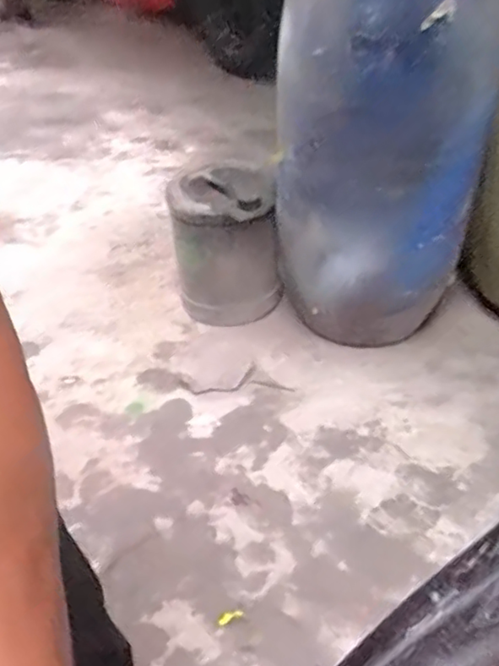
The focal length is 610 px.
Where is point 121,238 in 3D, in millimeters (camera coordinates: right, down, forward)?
(-431, -317, 2050)

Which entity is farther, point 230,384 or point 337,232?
point 230,384

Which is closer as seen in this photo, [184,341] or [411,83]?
[411,83]

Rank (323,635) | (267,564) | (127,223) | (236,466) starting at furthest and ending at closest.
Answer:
(127,223)
(236,466)
(267,564)
(323,635)

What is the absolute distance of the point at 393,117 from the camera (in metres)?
1.253

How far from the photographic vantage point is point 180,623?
1.092m

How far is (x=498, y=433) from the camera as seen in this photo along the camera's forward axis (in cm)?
146.5

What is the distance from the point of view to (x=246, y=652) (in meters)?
1.050

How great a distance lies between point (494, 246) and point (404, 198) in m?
0.395

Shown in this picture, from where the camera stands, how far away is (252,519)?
4.096ft

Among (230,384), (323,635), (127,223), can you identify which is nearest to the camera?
(323,635)

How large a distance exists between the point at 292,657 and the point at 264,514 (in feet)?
0.935

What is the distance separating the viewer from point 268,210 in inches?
60.56

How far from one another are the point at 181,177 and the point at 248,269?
301 millimetres

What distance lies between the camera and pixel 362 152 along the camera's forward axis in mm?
1306

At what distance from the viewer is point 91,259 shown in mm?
1989

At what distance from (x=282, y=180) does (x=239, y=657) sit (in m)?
0.993

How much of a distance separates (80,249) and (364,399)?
111.4 cm

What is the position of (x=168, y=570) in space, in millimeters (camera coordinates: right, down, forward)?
(-155, 456, 1174)

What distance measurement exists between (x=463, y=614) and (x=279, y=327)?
1448 millimetres

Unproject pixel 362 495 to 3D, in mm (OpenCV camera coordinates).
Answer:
(237, 340, 1272)

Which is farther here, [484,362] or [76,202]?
[76,202]

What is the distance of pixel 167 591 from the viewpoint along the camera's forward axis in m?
1.138
